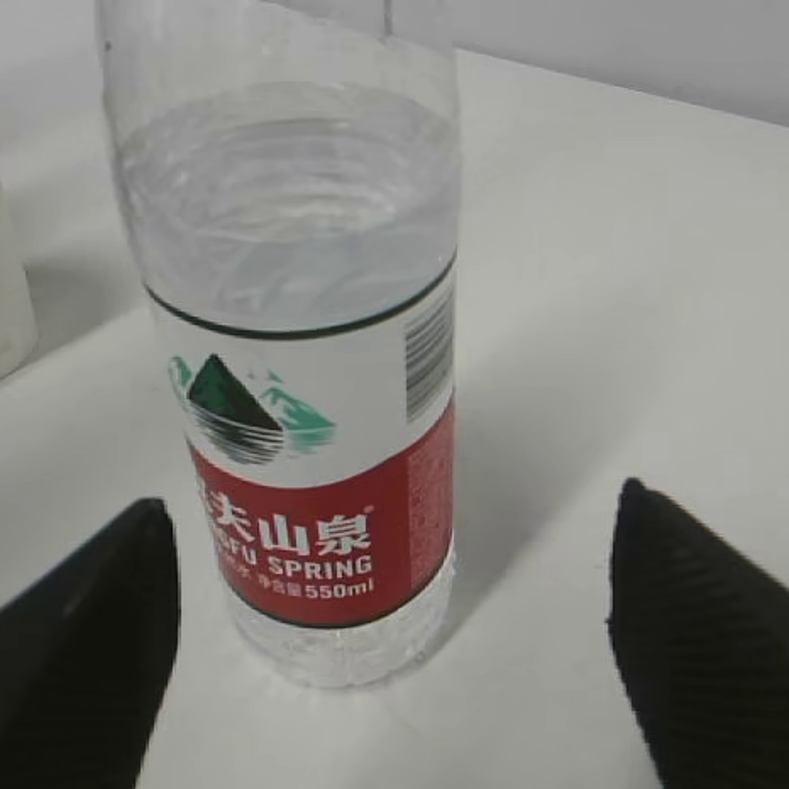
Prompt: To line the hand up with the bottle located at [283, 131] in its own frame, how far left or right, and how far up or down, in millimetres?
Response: 17mm left, then 53mm up.

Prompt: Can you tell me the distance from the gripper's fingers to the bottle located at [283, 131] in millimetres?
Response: 69mm.

